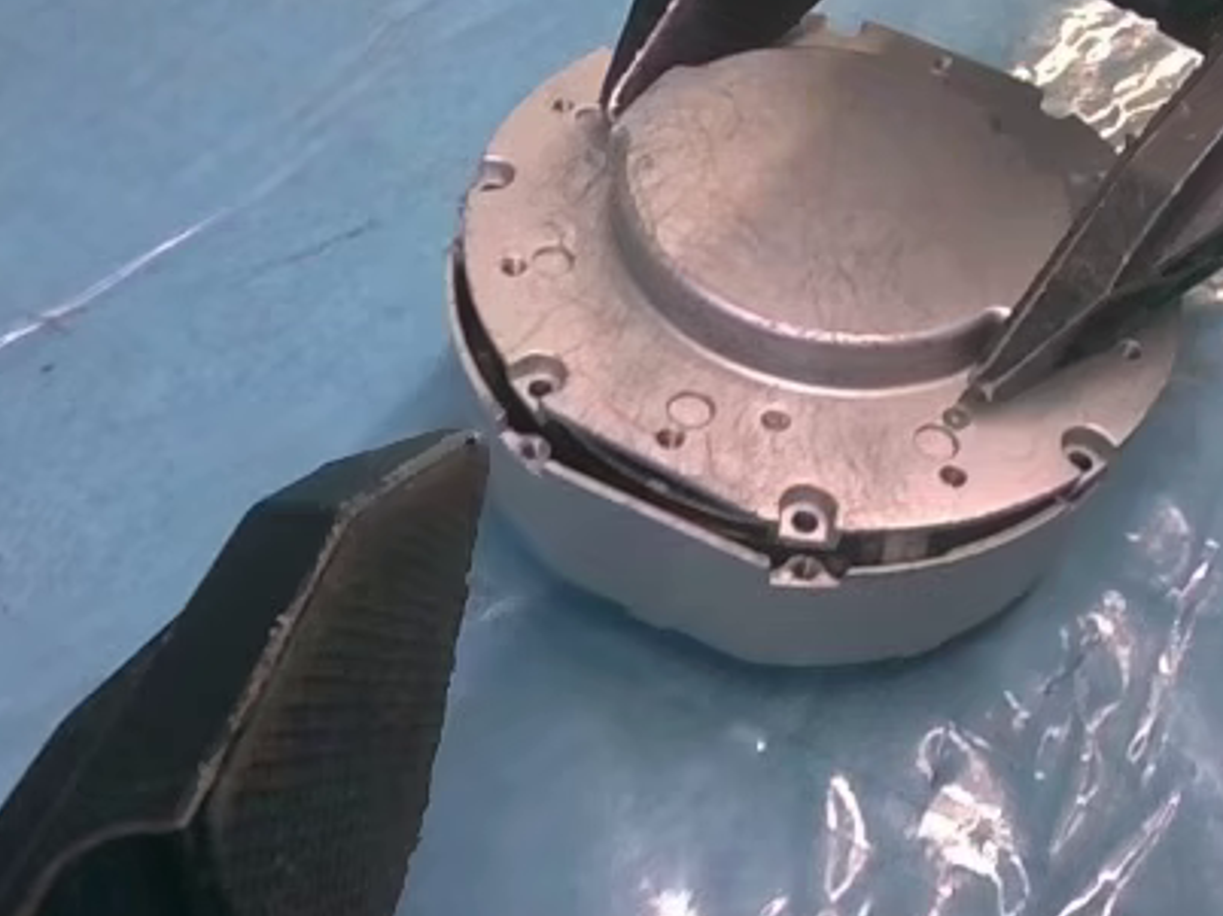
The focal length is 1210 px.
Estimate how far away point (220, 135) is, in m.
0.21
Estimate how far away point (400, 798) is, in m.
0.08
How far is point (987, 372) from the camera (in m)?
0.14
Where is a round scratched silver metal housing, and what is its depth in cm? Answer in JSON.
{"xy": [734, 293], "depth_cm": 13.9}
